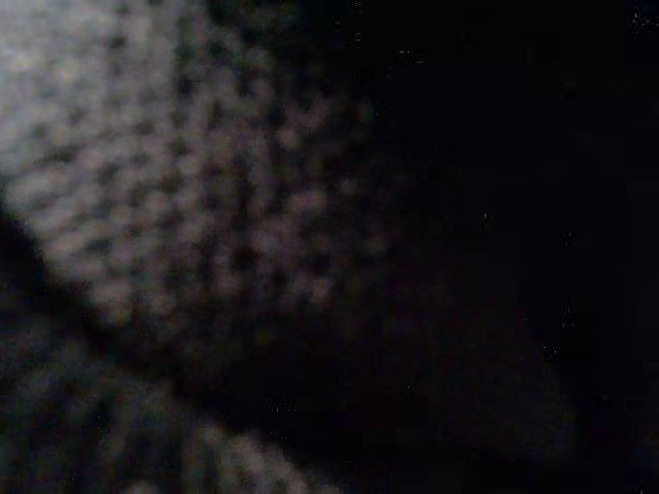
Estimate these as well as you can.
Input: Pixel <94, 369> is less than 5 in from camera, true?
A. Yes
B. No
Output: A
